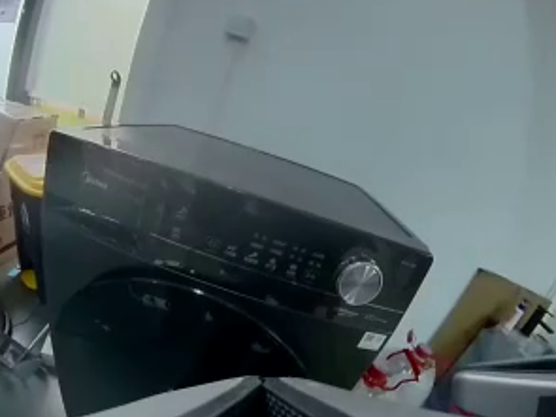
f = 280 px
In this picture, how far from the camera is the control knob at pixel column 360, row 278, in mm? 347
How wide does the control knob at pixel column 360, row 278 measure, in mm? 60
